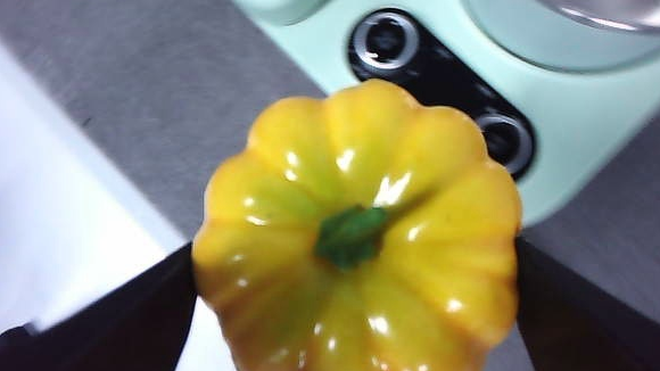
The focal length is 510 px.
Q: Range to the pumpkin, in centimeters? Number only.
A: 11
